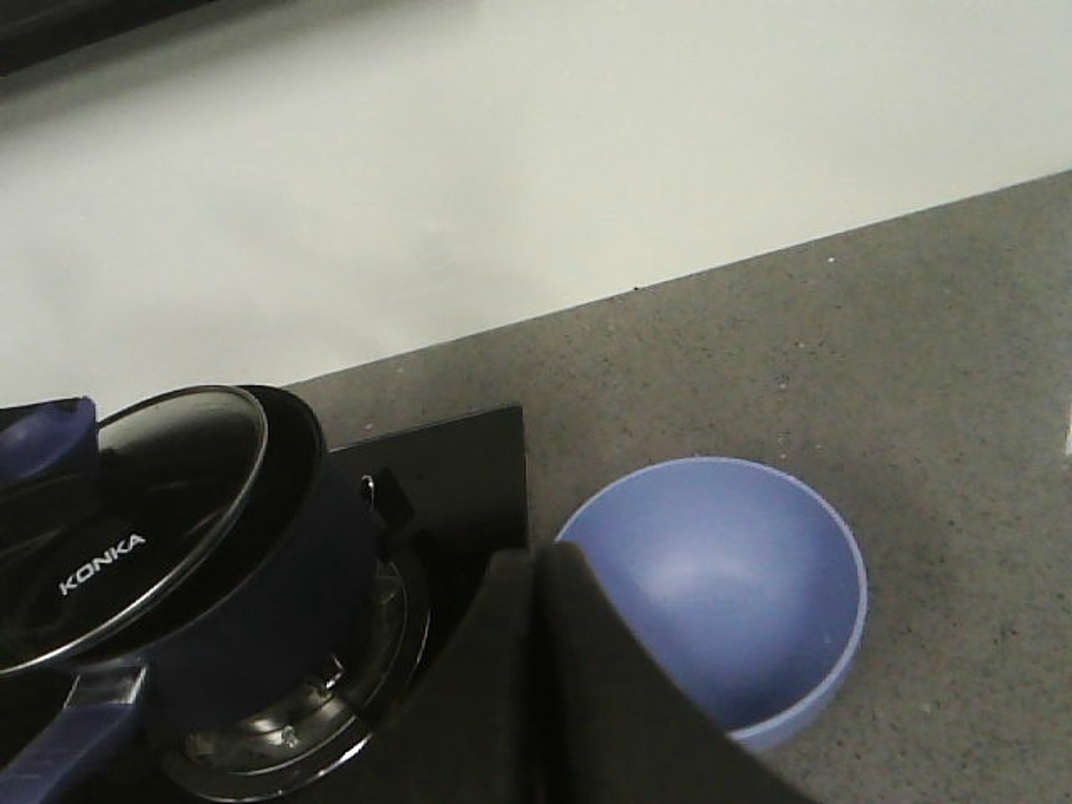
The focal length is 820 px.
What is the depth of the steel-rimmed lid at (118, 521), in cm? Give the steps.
Physical span: about 6.7 cm
Opposite edges: (85, 471), (166, 594)
Span in the image = sqrt((166 - 85)^2 + (594 - 471)^2) = 147 px
Depth = focal length * physical span / span in the image = 820 * 6.7 / 147 = 37.4 cm
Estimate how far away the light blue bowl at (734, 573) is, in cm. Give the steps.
Physical span: about 14.4 cm
Opposite edges: (646, 469), (835, 690)
Span in the image = sqrt((835 - 646)^2 + (690 - 469)^2) = 291 px
Depth = focal length * physical span / span in the image = 820 * 14.4 / 291 = 40.6 cm
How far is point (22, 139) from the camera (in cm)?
54.8
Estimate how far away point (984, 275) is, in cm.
56.4
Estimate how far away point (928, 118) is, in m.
0.58
